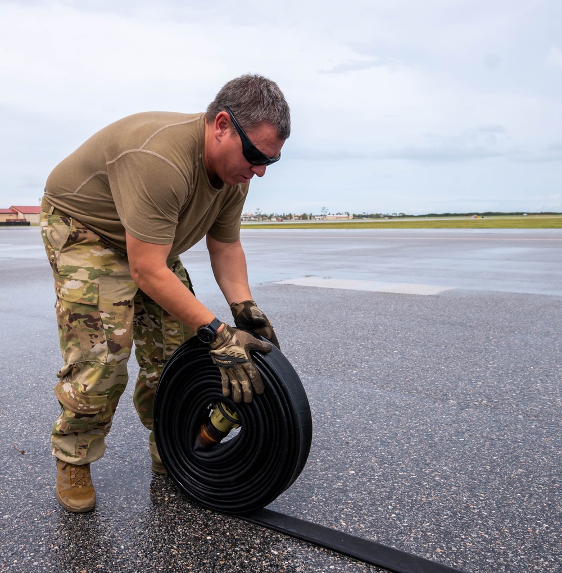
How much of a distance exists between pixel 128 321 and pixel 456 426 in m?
1.90

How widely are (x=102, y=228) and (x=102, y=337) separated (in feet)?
1.48

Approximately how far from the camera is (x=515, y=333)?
5543mm

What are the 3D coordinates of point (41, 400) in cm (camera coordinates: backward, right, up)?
(-377, -150, -72)

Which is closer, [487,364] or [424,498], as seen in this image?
[424,498]

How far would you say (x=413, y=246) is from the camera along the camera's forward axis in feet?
54.3

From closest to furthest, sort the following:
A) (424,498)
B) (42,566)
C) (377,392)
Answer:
(42,566) < (424,498) < (377,392)

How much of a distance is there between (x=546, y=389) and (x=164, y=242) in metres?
2.89

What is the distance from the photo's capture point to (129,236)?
2.17 m

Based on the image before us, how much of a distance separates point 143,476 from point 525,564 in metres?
1.64

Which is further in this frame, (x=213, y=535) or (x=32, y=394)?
(x=32, y=394)

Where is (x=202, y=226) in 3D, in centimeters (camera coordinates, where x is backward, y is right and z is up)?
(-263, -34, 27)

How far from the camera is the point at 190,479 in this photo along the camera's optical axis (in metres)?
2.54

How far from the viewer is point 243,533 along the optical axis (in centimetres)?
229

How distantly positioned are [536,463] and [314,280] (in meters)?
6.62

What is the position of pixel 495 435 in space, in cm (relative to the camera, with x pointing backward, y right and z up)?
(-318, 114, -79)

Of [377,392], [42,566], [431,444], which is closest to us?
[42,566]

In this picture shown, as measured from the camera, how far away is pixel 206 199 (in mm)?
2447

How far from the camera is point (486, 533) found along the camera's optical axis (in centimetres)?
227

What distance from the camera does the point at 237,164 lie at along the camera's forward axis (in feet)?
7.41

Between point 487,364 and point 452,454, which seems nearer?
point 452,454

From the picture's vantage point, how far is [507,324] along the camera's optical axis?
5902 millimetres

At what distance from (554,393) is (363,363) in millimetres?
1330
